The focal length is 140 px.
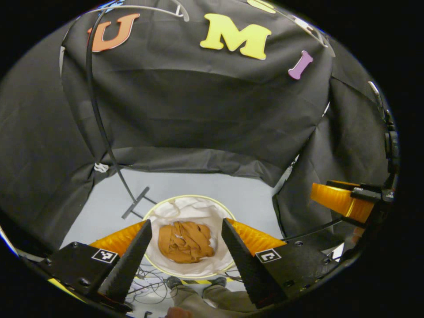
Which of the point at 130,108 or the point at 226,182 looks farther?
the point at 226,182

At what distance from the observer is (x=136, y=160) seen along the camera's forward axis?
0.994m

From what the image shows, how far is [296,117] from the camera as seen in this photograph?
2.527ft

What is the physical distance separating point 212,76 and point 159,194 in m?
0.943

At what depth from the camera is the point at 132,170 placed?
105.5 cm

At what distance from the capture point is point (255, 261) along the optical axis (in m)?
0.072

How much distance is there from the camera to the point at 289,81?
0.587 m

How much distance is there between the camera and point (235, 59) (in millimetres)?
502

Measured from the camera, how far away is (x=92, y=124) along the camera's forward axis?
0.632m

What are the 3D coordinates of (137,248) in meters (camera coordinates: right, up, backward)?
(-0.063, -0.091, -0.089)

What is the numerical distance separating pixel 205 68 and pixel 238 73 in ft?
0.529

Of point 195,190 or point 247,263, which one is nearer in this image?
point 247,263

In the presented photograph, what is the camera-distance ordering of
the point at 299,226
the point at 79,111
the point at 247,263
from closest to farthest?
1. the point at 247,263
2. the point at 79,111
3. the point at 299,226

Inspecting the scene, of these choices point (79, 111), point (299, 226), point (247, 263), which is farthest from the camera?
point (299, 226)

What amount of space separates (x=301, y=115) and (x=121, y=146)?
125.0cm

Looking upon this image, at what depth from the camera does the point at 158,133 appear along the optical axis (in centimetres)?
79.5

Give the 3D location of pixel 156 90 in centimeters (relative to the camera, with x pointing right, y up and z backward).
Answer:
(-25.7, 38.7, -57.7)

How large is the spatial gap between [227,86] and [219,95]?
0.236 ft

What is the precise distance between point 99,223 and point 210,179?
38.29 inches

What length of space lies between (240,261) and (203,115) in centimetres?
74.7

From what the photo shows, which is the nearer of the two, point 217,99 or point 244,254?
point 244,254

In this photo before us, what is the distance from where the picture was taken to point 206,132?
2.727 ft

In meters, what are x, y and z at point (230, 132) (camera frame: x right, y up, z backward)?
(0.120, 0.184, -0.859)
